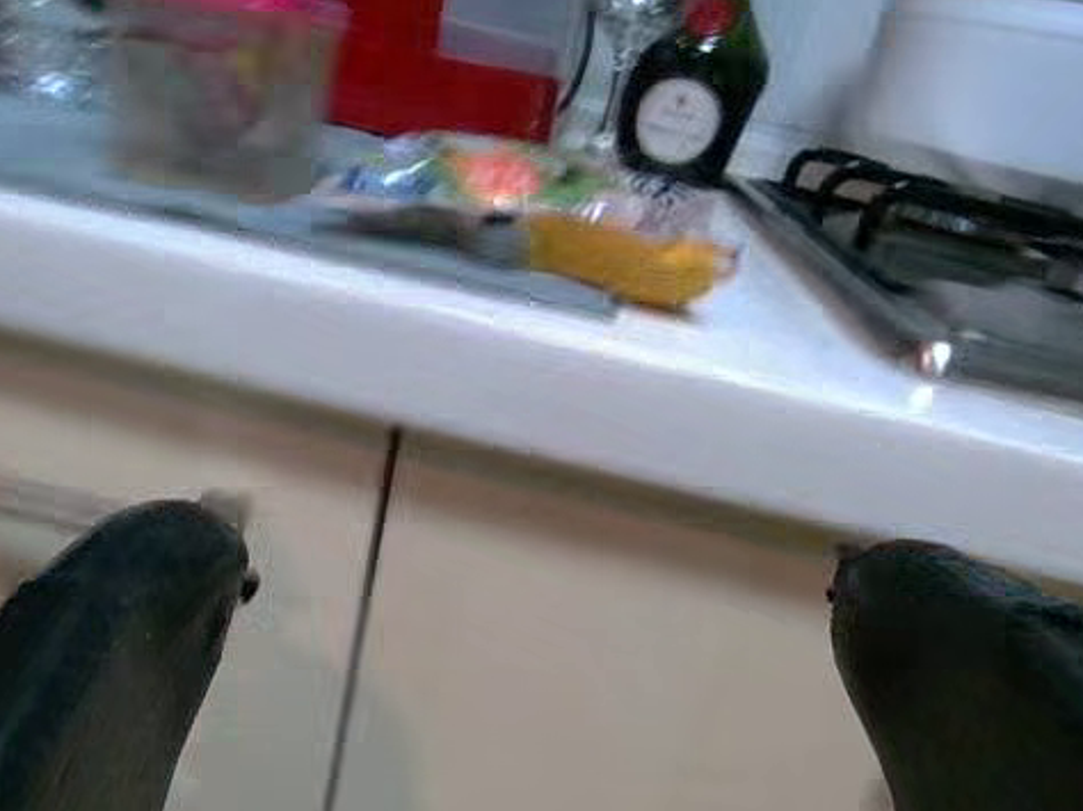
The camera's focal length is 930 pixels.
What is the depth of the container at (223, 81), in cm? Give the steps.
Actual size ~ 6.8 cm
Endpoints: (110, 59), (326, 101)
Size in pixels = sqrt((326 - 110)**2 + (101 - 59)**2) = 220 px
Depth = focal length * actual size / size in pixels = 930 * 6.8 / 220 = 28.7 cm
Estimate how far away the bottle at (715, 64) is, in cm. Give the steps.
Actual size ~ 7.5 cm
Endpoints: (662, 39), (761, 86)
Size in pixels = sqrt((761 - 662)**2 + (86 - 39)**2) = 110 px
Depth = focal length * actual size / size in pixels = 930 * 7.5 / 110 = 63.4 cm
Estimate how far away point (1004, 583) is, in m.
0.08
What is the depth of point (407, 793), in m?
0.34
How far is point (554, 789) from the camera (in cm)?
32.6
